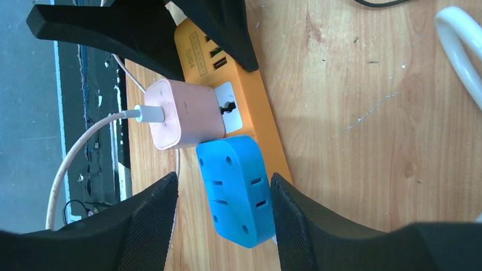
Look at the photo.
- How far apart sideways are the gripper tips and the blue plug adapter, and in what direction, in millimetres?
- 7 millimetres to the right
